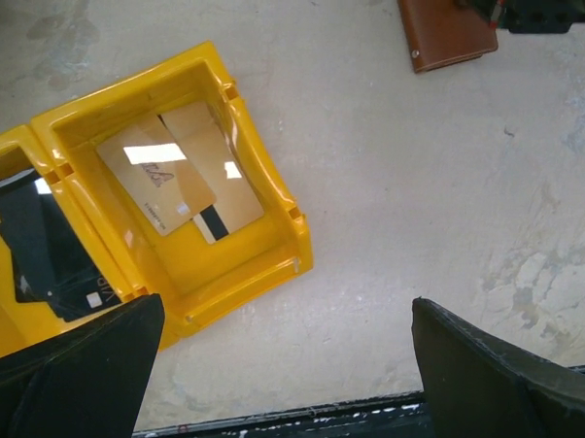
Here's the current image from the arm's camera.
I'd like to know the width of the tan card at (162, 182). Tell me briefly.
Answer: Width-wise, the tan card at (162, 182) comes in at 53 mm.
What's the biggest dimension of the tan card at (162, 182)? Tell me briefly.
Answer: The actual length of the tan card at (162, 182) is close to 83 mm.
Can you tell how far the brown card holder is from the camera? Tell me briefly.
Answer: Along the camera's viewing axis, the brown card holder is 355 mm out.
